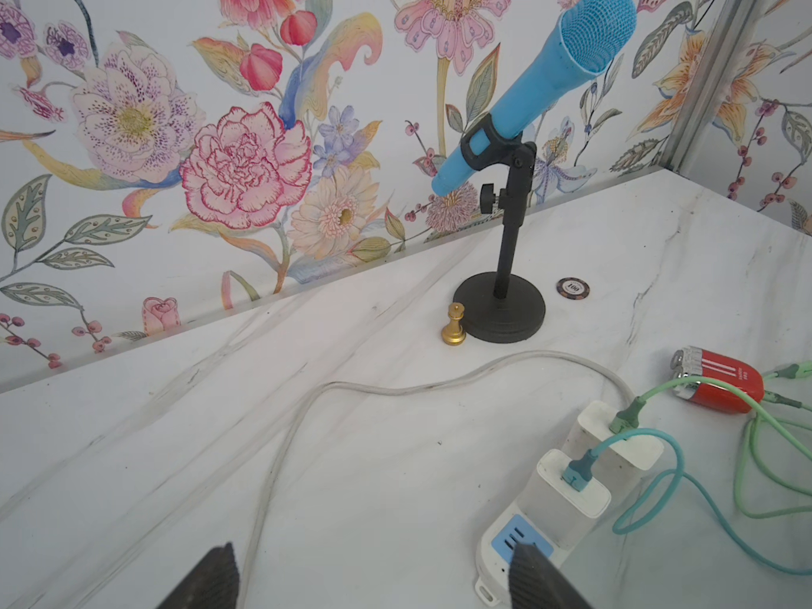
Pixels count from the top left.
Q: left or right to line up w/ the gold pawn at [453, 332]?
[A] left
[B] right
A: B
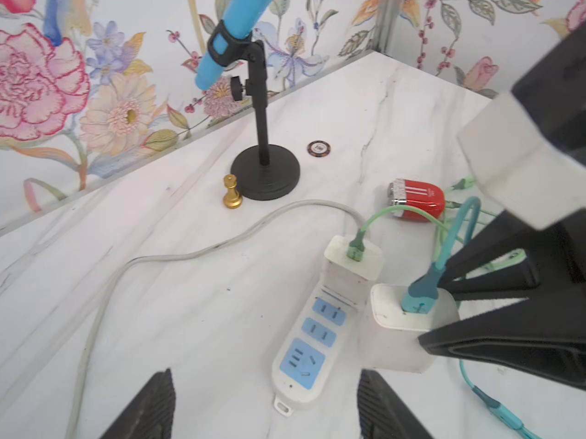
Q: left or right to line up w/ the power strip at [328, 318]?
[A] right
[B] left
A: A
